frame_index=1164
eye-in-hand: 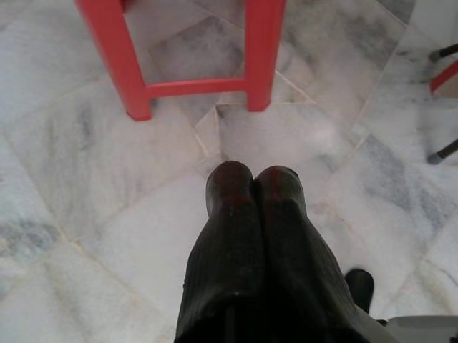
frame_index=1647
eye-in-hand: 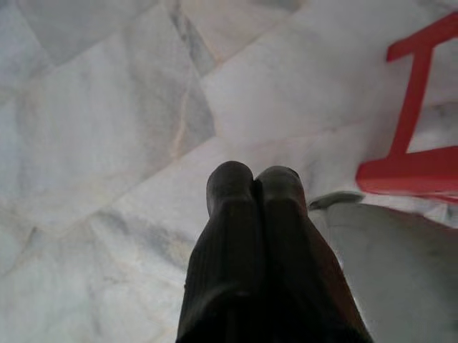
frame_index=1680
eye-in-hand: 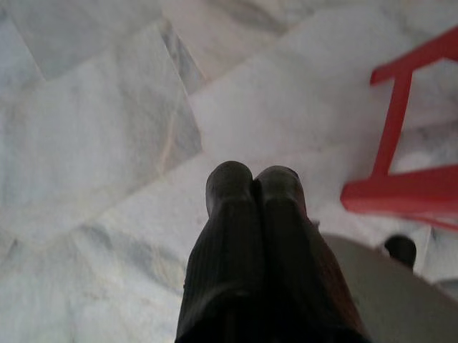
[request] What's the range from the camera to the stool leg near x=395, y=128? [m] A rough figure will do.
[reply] 0.53
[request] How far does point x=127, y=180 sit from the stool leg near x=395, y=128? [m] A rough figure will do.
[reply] 0.56
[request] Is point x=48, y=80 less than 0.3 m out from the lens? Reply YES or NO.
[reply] NO.
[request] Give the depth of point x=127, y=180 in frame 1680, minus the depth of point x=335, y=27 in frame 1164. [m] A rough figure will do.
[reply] -0.10
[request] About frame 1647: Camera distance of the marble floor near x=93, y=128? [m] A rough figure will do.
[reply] 0.66
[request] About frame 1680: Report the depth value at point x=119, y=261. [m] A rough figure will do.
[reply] 0.65
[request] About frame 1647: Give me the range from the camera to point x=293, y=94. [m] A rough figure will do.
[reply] 0.64
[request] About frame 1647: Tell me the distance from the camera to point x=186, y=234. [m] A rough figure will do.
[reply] 0.66
